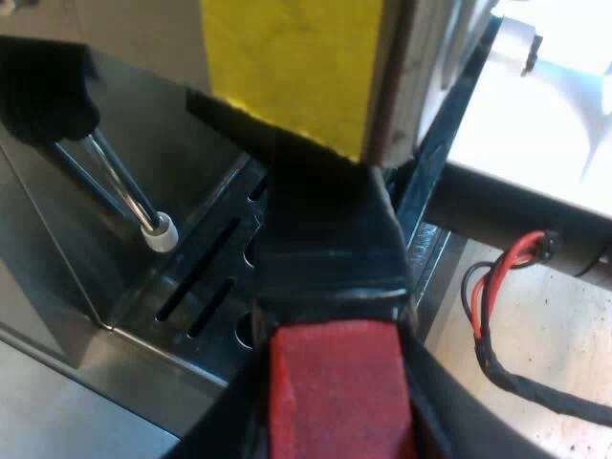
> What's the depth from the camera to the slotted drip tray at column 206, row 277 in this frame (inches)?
about 10.6 in
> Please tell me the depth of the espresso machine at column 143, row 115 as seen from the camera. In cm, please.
about 21.8 cm
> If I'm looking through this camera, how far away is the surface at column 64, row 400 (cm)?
about 23.9 cm
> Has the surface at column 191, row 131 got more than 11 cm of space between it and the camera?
yes
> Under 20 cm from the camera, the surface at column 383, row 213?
yes
